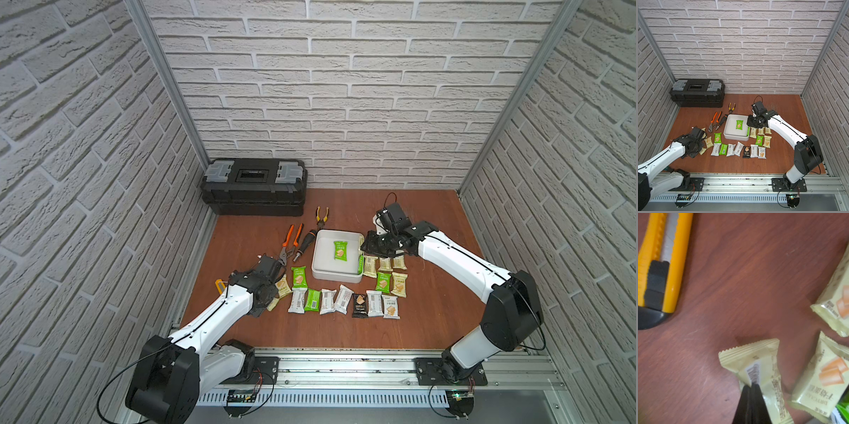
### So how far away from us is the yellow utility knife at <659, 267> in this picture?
Approx. 9.5 cm

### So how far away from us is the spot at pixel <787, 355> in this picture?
Approx. 12.5 cm

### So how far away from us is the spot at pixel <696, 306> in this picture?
Approx. 11.4 cm

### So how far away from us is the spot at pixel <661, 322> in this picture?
Approx. 10.4 cm

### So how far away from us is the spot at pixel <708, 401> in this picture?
Approx. 12.6 cm

